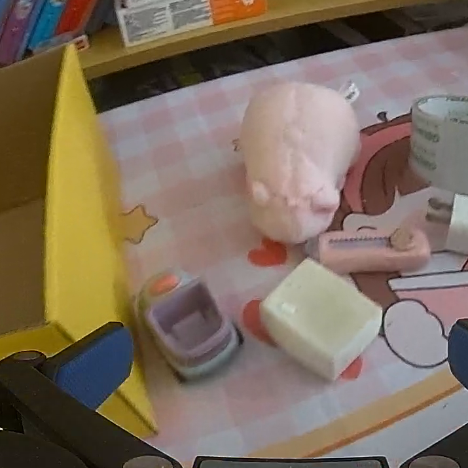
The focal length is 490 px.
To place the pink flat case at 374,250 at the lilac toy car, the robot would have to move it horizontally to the left in the image.
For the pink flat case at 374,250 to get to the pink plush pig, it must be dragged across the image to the left.
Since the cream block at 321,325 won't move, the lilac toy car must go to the right in the image to meet it.
